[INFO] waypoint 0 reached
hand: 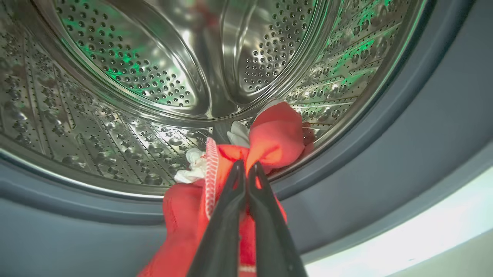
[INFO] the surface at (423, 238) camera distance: 13.5 cm.
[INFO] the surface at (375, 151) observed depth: 12.6 cm.
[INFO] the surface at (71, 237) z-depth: 14.3 cm.
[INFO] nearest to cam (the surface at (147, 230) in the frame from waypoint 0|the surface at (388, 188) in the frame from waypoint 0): The surface at (388, 188) in the frame from waypoint 0.
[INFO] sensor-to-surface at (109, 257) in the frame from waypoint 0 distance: 14.7 cm.
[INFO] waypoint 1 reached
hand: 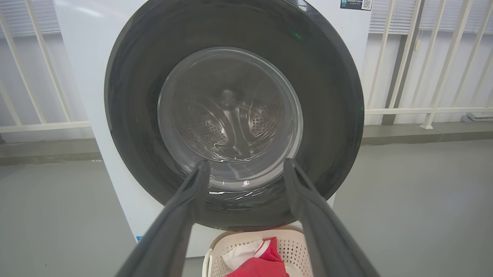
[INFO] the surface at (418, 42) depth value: 117.4 cm.
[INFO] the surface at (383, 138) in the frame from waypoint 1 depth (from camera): 139.0 cm.
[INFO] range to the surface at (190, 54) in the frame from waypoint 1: 35.0 cm.
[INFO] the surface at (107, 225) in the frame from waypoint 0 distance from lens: 16.5 cm.
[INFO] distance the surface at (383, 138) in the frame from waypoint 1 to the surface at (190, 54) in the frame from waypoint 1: 155.4 cm.
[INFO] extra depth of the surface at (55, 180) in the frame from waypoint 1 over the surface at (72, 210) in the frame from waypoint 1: 21.1 cm.
